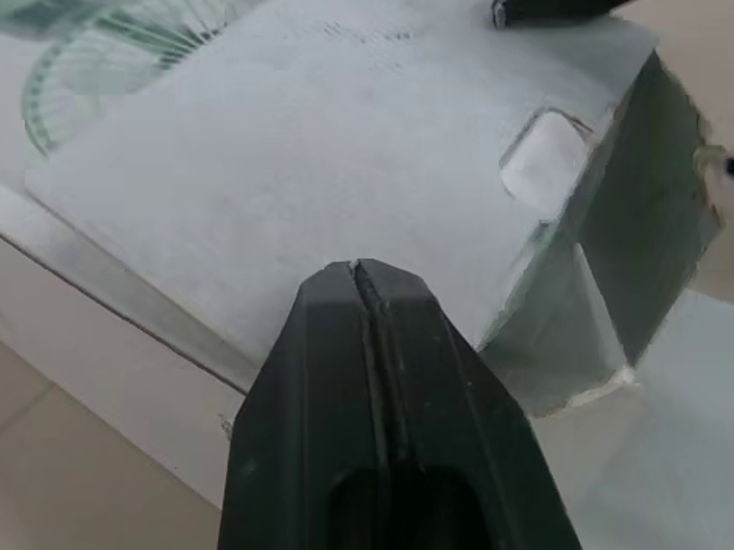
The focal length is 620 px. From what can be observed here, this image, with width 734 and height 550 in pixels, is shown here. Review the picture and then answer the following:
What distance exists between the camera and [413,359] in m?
0.068

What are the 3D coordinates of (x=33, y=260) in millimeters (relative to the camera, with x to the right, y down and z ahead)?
(-64, -3, 113)

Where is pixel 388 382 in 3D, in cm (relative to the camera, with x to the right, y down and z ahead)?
(0.2, 1.1, 6.6)

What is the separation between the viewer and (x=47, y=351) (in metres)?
0.164

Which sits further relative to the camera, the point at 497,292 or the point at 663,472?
the point at 663,472

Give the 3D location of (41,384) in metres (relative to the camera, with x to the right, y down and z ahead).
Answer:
(-0.104, 0.035, 0.190)

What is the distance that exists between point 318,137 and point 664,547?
0.131 metres

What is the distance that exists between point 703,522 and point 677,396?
0.119 feet

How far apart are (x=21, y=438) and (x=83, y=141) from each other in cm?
10.7

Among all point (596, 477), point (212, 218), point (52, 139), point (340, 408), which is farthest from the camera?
point (596, 477)

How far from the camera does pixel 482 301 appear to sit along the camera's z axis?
109 millimetres

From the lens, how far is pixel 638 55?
15.5 centimetres

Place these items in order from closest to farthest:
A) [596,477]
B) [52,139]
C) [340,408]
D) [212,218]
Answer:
[340,408], [212,218], [52,139], [596,477]

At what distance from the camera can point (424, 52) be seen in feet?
0.468

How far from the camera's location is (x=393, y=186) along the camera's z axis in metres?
0.122

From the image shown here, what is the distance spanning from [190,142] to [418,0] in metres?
0.074

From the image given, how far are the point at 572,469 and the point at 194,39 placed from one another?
156 mm

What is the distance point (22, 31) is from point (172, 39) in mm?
46

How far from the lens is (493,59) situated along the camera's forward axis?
14.5 cm

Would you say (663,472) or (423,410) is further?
(663,472)

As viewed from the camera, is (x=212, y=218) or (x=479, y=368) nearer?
(x=479, y=368)

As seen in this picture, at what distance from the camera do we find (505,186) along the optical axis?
0.127m

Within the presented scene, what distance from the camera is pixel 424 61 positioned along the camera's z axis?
0.462ft
